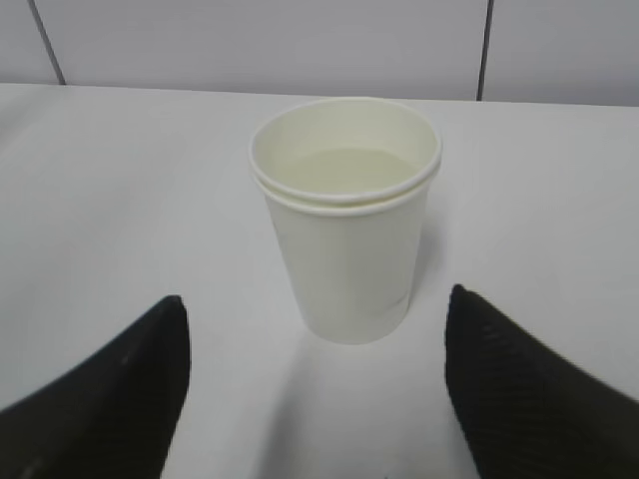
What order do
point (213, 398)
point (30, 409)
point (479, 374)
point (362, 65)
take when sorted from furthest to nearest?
point (362, 65)
point (213, 398)
point (479, 374)
point (30, 409)

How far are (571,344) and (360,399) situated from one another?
9.3cm

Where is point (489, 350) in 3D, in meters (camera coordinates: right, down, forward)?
(0.034, 0.026, 0.099)

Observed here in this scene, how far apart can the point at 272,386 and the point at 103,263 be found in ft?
0.43

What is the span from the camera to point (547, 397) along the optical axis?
0.08m

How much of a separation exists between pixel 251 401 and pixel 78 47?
0.43 m

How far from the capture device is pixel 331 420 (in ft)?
0.63

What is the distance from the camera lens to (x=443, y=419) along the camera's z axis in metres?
0.19

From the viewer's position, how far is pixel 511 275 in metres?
0.24

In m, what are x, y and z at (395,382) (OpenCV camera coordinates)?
(0.030, 0.066, 0.201)

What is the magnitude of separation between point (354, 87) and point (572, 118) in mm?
174

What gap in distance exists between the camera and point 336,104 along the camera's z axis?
0.685 feet

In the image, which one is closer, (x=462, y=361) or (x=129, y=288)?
(x=462, y=361)

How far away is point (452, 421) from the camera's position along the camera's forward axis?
7.35 inches

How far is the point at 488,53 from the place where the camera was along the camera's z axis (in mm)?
381

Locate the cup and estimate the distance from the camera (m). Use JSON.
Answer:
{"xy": [344, 229], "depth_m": 0.163}

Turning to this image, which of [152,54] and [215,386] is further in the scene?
[152,54]

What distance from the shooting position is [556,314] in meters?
0.22
